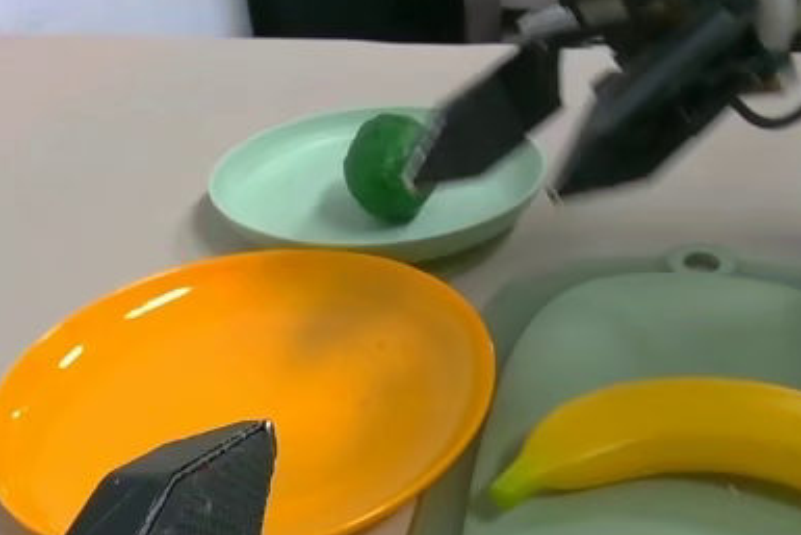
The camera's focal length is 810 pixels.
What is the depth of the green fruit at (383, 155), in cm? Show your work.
Real span ~ 5.8 cm
Endpoints: (378, 115), (393, 222)
Apparent span = sqrt((393 - 378)**2 + (222 - 115)**2) = 108 px
Depth = focal length * real span / apparent span = 810 * 5.8 / 108 = 43.5 cm
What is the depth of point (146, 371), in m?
0.349
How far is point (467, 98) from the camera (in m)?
0.278
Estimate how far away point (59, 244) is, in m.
0.452
